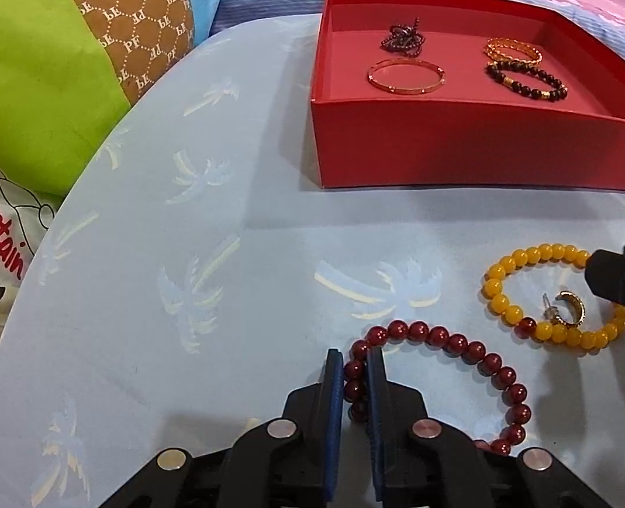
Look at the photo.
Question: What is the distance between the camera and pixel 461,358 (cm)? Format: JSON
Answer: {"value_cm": 12.1}

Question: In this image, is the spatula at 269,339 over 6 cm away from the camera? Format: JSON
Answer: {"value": null}

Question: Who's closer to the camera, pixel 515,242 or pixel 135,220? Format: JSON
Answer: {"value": "pixel 515,242"}

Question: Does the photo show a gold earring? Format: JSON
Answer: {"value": true}

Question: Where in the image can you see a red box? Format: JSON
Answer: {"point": [470, 149]}

